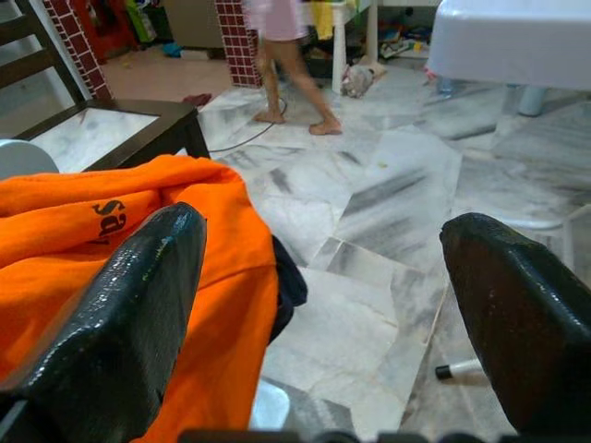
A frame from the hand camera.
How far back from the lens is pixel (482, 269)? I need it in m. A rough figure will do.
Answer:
In camera coordinates, pixel (482, 269) has a depth of 0.08m.
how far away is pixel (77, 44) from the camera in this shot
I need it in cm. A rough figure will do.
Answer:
Measured from the camera, pixel (77, 44) is 110cm away.
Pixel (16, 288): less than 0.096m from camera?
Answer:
Nope
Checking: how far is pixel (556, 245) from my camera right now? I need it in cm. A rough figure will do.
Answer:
Pixel (556, 245) appears at a camera distance of 101cm.
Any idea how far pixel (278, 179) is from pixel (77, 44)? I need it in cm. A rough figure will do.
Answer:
The actual distance between pixel (278, 179) and pixel (77, 44) is close to 74cm.
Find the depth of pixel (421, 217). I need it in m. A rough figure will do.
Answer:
Pixel (421, 217) lies at roughly 1.15m from the camera.
